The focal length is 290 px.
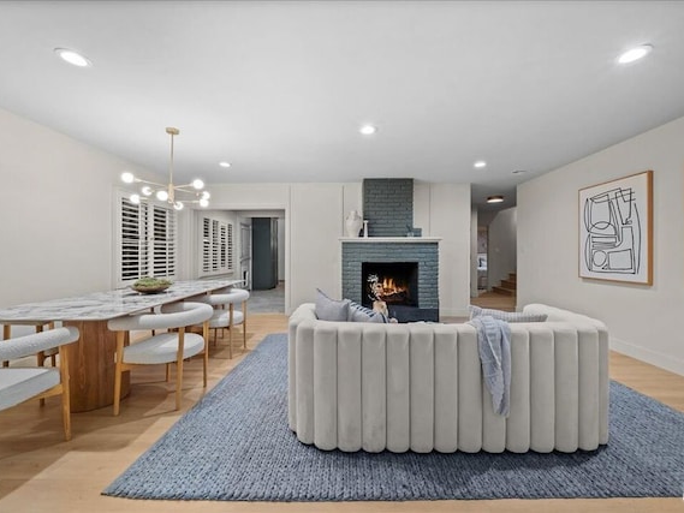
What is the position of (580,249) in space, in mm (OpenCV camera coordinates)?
(3297, -100, 3822)

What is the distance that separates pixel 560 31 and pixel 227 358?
3882 millimetres

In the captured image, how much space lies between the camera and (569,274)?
160 inches

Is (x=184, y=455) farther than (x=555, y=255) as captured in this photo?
No

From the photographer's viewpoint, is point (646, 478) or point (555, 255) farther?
point (555, 255)

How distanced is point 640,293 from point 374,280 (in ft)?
11.3

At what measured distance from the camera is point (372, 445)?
1640 mm

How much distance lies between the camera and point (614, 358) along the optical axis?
309 cm

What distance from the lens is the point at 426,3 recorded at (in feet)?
4.80

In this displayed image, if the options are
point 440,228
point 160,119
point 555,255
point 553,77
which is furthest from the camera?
point 440,228

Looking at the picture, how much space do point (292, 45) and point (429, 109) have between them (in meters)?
1.31

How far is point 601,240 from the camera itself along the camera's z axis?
3.44 meters

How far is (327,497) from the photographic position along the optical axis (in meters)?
1.39

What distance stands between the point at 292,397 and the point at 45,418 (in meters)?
1.83

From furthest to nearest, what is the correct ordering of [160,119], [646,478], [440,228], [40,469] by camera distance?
[440,228] → [160,119] → [40,469] → [646,478]

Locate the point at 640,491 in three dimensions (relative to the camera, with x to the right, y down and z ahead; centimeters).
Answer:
(146, 115, 133)

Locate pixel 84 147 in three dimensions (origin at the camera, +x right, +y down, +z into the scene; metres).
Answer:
(-3.05, -1.31, 3.65)

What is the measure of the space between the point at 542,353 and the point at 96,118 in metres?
4.15

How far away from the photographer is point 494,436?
1.59 meters

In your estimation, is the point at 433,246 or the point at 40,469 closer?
the point at 40,469

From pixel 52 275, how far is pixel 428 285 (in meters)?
4.79

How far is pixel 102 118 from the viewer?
292cm

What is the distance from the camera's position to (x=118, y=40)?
1815mm
